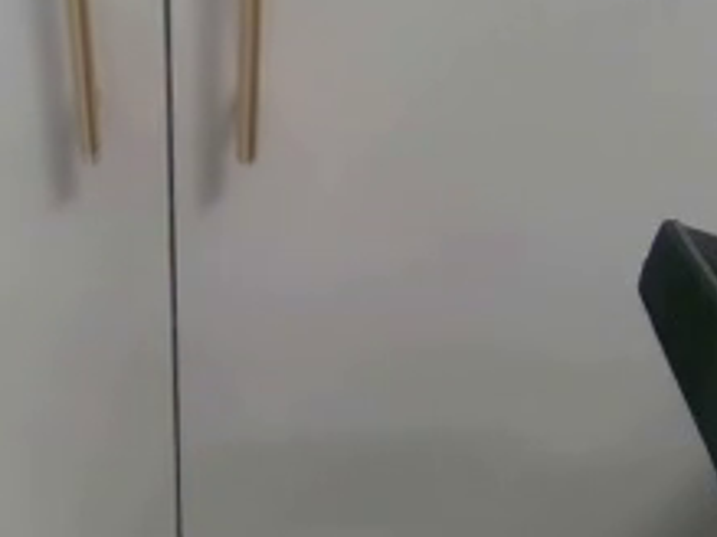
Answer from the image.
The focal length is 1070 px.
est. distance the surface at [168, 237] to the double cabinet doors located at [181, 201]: 3 cm
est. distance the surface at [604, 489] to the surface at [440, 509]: 11 cm
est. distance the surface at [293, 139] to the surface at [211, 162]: 5 cm
